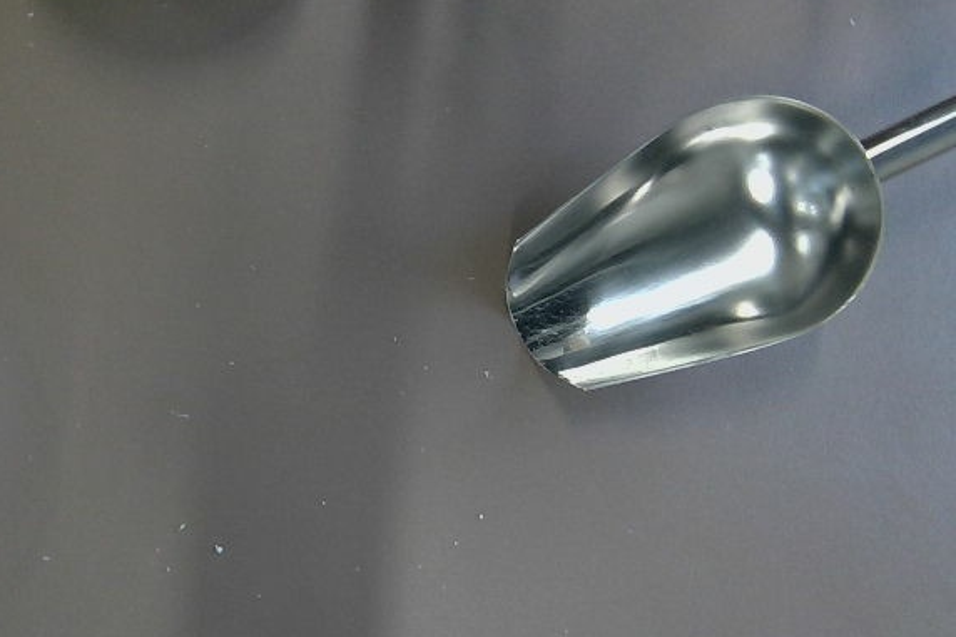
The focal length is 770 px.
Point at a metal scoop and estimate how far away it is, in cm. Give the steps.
Position in the image: (731, 234)
Edges: (708, 111), (768, 343)
Size in the image = √((768 - 708)² + (343 - 111)²) = 240 px
Actual size ≈ 9.6 cm
Depth = focal length · actual size / size in the image = 770 · 9.6 / 240 = 30.8 cm
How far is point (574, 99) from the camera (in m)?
0.345
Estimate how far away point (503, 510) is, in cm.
33.9
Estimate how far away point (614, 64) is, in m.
0.345
